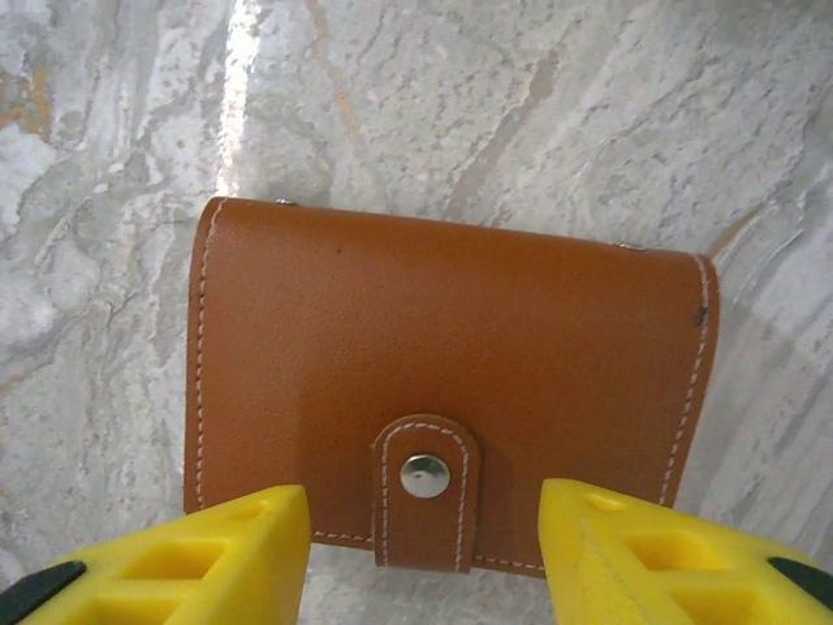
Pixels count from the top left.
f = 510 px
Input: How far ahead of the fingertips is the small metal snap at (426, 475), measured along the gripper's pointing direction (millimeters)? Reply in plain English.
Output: Moving straight along its axis, the tool tip reaches the level of the small metal snap at (426, 475) after 8 mm.
